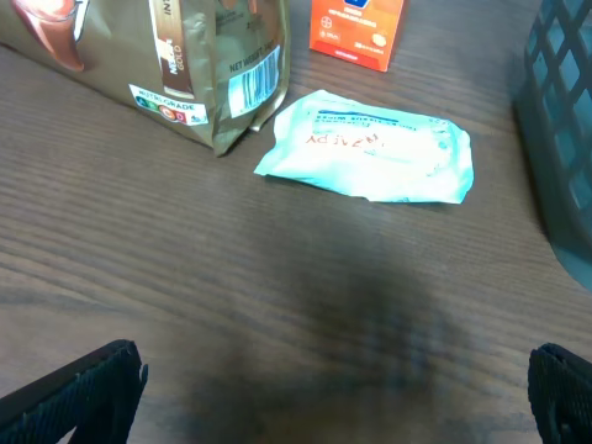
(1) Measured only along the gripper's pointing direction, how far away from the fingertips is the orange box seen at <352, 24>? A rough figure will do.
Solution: Estimated 27cm.
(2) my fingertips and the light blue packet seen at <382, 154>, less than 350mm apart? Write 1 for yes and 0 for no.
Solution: 1
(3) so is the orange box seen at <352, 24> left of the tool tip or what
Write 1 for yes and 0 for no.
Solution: 0
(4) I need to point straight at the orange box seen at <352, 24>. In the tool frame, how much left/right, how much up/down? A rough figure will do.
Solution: You'd move 1cm to the right and 7cm up.
